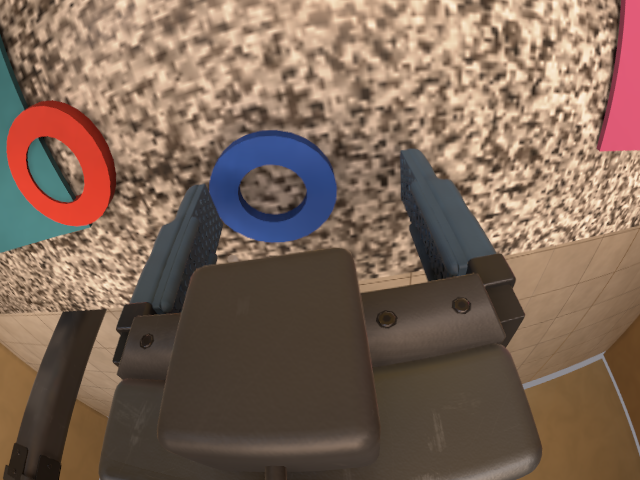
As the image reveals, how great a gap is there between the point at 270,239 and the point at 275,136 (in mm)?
71

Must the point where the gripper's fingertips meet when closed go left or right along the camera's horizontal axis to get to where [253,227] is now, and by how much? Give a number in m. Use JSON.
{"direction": "left", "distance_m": 0.034}

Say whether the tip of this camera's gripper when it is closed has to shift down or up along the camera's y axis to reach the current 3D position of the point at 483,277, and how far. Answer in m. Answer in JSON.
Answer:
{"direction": "down", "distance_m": 0.036}

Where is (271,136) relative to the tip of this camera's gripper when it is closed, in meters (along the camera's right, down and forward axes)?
(-0.017, -0.027, 0.000)

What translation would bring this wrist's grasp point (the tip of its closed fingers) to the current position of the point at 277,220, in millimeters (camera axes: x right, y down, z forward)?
(-19, 13, 39)

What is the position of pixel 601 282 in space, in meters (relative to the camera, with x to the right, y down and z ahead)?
(2.062, 0.311, 1.697)

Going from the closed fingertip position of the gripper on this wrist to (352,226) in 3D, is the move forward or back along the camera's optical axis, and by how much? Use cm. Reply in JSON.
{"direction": "forward", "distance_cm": 5.4}

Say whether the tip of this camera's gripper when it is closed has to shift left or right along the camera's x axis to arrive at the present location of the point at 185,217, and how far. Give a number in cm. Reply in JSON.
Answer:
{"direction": "left", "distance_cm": 5.1}

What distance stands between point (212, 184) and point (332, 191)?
2.70 inches

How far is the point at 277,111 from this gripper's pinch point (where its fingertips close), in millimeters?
43

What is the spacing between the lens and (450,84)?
14.6cm

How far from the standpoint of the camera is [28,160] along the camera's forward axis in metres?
0.146

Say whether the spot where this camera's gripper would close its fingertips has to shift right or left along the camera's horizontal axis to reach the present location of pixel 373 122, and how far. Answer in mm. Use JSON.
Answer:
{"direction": "right", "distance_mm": 36}

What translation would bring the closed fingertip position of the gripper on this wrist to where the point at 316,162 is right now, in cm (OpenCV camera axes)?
(0.6, -1.6, 1.2)

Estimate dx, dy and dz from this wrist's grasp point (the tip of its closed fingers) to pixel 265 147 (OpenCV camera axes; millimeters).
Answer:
(-21, -23, 4)

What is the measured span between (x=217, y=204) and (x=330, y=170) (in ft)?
0.228

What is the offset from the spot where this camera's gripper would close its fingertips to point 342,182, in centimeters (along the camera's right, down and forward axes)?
(2.1, -0.9, 3.1)

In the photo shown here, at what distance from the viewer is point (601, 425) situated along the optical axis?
244.1 cm

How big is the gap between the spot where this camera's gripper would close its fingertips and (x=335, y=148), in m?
0.033

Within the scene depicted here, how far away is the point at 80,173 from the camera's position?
0.546ft
